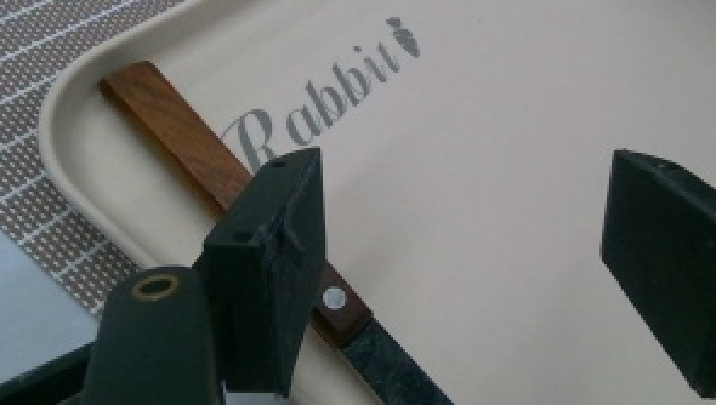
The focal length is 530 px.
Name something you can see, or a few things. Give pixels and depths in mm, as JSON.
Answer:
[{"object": "wooden-handled knife", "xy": [226, 175], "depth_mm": 146}, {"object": "beige rabbit tray", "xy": [627, 10], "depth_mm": 249}]

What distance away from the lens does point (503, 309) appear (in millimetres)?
158

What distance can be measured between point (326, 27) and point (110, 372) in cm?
15.9

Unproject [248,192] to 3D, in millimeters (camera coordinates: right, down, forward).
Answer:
(-17, -2, 88)

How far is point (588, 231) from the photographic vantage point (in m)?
0.180

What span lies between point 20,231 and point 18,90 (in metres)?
0.044

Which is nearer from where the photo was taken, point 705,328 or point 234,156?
point 705,328

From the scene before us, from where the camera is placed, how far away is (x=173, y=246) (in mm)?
145

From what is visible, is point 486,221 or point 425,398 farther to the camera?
point 486,221

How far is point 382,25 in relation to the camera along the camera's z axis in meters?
0.201

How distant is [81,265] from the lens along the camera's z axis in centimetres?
14.1

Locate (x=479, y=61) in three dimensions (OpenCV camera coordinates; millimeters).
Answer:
(49, -57, 206)

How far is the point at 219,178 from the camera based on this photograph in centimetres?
14.5

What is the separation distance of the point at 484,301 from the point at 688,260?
0.085 metres

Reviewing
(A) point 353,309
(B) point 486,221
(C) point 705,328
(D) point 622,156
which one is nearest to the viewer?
(C) point 705,328

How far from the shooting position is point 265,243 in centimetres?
7.3

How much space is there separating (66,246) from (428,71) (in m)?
0.129

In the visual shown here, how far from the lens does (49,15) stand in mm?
173
